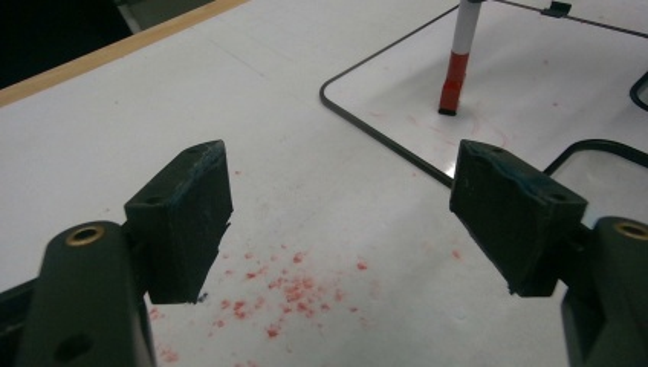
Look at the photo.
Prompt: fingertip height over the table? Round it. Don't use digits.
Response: Seven centimetres

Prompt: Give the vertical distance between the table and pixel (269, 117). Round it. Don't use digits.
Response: Zero centimetres

